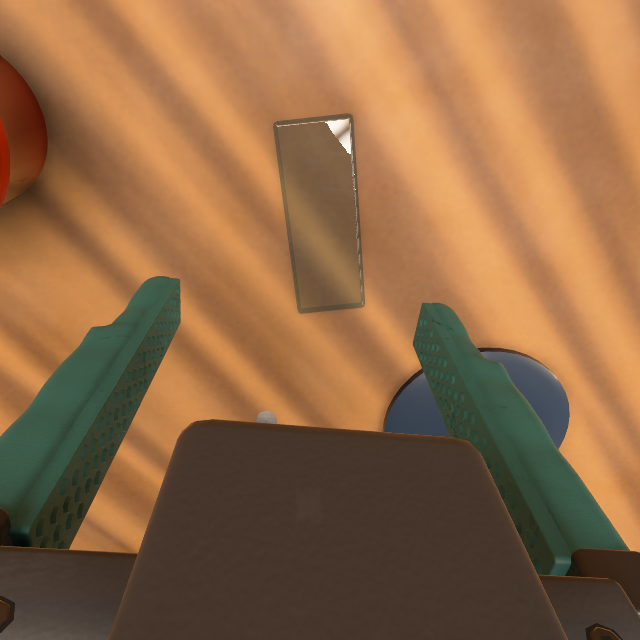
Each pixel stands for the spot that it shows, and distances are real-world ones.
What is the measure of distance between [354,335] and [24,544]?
0.593 ft

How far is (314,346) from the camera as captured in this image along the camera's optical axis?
0.244 m

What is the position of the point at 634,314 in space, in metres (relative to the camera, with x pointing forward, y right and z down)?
(0.241, 0.154, -0.003)

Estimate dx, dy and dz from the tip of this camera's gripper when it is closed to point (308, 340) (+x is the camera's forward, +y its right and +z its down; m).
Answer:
(0.074, 0.001, 0.013)

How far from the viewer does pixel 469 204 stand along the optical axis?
21.4 cm

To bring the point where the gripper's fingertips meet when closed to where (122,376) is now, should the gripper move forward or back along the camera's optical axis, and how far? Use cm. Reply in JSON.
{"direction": "back", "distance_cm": 5.9}

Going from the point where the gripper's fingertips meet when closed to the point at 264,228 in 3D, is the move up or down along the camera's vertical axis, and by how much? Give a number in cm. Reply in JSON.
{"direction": "up", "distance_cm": 3.8}

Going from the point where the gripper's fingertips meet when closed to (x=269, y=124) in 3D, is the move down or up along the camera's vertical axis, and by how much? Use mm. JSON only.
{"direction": "up", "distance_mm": 76}

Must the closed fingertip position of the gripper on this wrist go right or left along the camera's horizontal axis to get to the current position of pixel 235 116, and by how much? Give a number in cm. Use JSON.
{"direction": "left", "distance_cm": 2.7}

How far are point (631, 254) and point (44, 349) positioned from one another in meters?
0.282

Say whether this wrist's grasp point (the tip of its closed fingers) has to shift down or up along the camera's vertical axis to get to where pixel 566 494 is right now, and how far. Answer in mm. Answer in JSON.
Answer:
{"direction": "down", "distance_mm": 35}

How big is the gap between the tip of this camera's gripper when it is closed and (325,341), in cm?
7.6

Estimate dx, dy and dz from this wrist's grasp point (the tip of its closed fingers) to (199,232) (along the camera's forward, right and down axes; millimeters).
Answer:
(48, -46, -36)

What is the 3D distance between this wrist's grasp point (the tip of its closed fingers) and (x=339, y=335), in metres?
0.075

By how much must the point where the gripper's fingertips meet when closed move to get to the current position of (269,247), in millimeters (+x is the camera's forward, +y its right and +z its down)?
(52, -16, -30)

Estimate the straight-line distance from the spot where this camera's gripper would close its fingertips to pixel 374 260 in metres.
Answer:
0.069

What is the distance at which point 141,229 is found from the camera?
8.45 inches

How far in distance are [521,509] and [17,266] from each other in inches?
8.82

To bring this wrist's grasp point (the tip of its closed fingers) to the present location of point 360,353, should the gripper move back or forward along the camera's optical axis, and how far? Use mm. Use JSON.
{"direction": "forward", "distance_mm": 78}

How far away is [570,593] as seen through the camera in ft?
0.201
